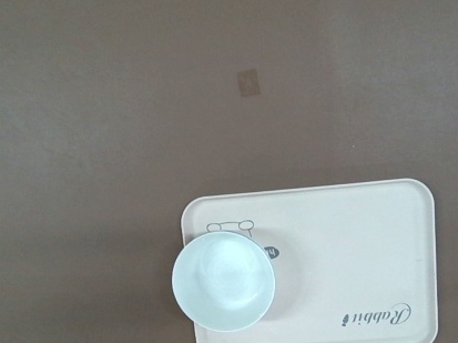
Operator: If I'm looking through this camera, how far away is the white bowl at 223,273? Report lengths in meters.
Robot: That's 0.536 meters.
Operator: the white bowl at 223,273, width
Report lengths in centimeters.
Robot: Around 12.0 centimeters across.
